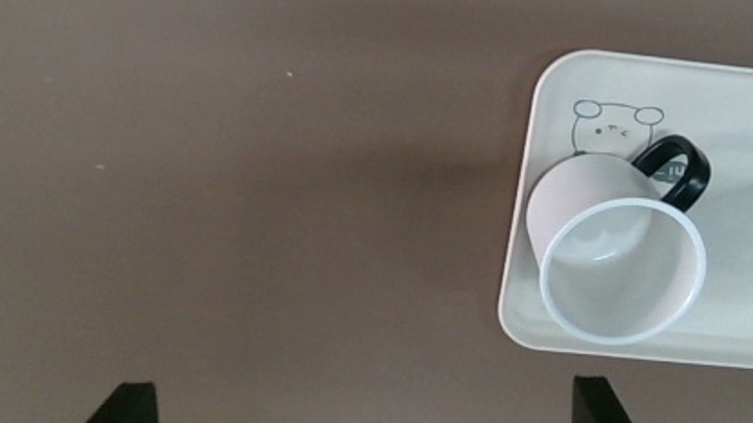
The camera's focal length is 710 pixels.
For alignment with the cup at [621, 255], the direction of travel is right.
The along-axis distance from the fingertips to the cup at [621, 255] works out to 32.0 cm.
